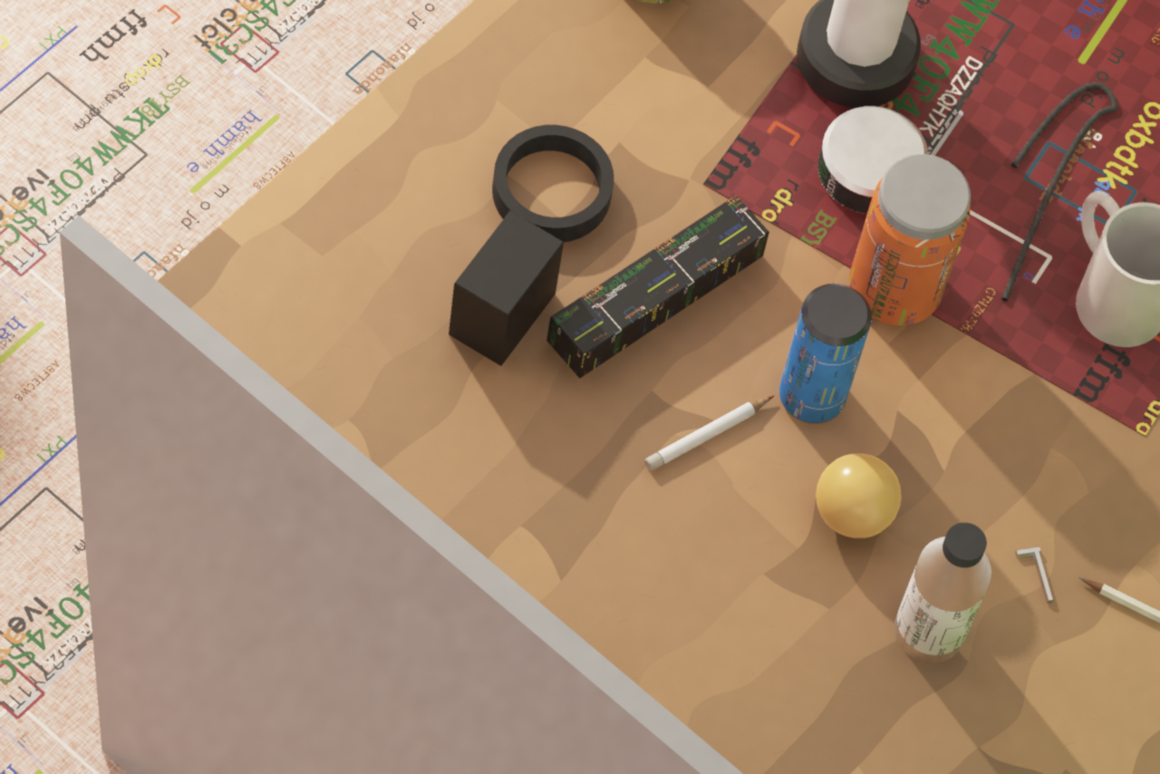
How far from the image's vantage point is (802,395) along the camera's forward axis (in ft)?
9.141

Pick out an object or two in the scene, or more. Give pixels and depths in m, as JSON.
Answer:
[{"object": "can", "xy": [865, 152], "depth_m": 2.900}, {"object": "ball", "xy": [858, 496], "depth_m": 2.728}]

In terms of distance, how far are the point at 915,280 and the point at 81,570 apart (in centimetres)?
113.9

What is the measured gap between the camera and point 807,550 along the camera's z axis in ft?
9.090

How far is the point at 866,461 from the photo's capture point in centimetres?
274.2

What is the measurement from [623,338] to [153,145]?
3.805ft

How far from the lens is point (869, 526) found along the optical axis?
2.738m

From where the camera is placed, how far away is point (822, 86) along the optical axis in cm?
294.8

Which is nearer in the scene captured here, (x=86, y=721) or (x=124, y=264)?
(x=124, y=264)

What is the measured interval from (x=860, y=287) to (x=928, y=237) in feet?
0.378

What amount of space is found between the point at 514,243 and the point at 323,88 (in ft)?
3.813

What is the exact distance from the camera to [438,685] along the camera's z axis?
2.744 m

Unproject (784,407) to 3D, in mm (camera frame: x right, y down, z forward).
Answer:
(158, 16, 2827)

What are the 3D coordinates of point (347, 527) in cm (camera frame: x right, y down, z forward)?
(-16.9, 10.2, 265.3)

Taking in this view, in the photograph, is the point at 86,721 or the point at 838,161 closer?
the point at 838,161

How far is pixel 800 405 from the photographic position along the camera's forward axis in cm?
280.0

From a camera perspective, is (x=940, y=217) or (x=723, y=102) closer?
(x=940, y=217)

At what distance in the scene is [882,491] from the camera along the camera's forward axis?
2732mm
